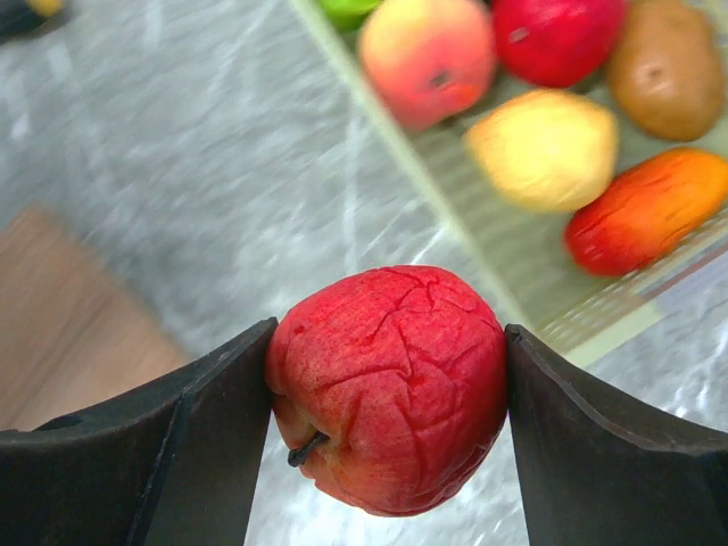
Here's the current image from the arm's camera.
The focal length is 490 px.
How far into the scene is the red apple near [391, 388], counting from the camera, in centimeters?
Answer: roughly 11 centimeters
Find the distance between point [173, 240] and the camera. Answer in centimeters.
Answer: roughly 36 centimeters
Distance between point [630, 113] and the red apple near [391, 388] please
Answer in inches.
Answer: roughly 10 inches
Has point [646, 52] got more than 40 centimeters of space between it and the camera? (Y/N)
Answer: N
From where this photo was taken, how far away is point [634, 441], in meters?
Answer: roughly 0.06 meters
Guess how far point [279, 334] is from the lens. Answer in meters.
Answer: roughly 0.13 meters
